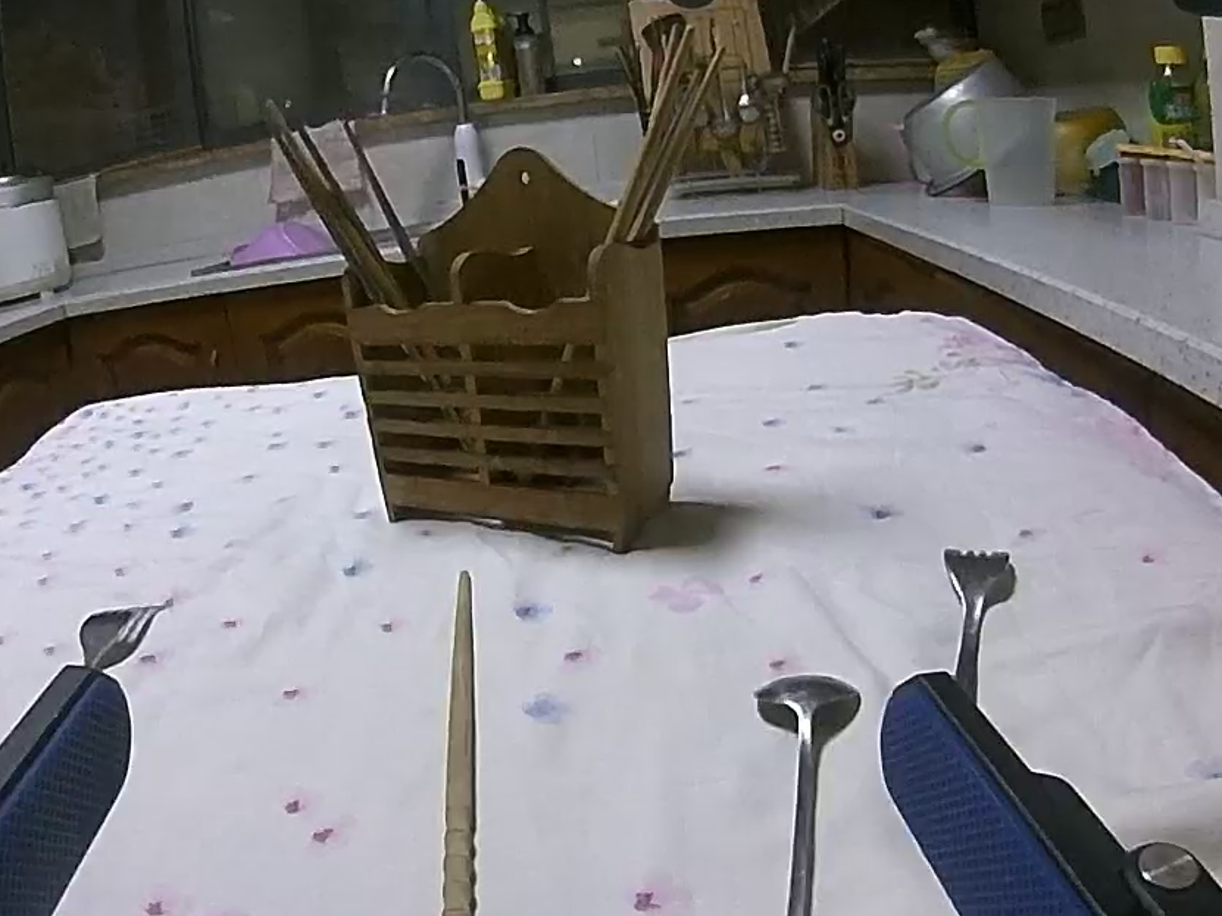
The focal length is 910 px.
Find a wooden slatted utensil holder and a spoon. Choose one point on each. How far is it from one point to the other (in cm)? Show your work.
Wooden slatted utensil holder: pixel (518, 394), depth ≈ 42.0 cm
Spoon: pixel (812, 706), depth ≈ 27.0 cm
Difference across the image ≈ 13.9 cm
Depth difference = 42.0 - 27.0 = 15.0 cm
Distance = √(difference across the image² + depth difference²) = √(13.9² + 15.0²) = 20.5 cm
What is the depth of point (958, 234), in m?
0.911
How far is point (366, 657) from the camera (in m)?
0.345
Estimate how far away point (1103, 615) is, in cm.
27.5
